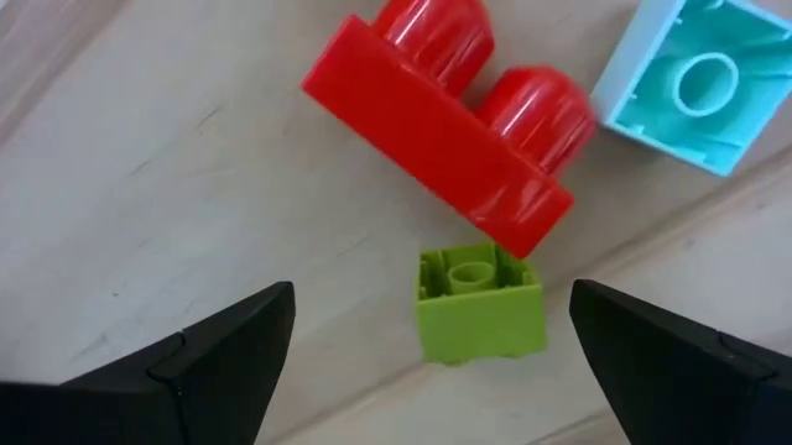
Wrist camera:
Side offset from my fingertips to the pale blue block @ (687, 80)? No need to be exact. Don't use digits. right five centimetres
Side offset from my fingertips to the lime-green block @ (478, 303)? No need to be exact. Don't use digits. right one centimetre
Estimate the camera's range to the red block @ (447, 118). No need to be exact. Don't use digits. eight centimetres
The lime-green block @ (478, 303) is how far from the camera? No need to be exact. Don't use digits. ten centimetres
In the camera's picture, would you move the gripper up or down to point at the pale blue block @ (687, 80)? up
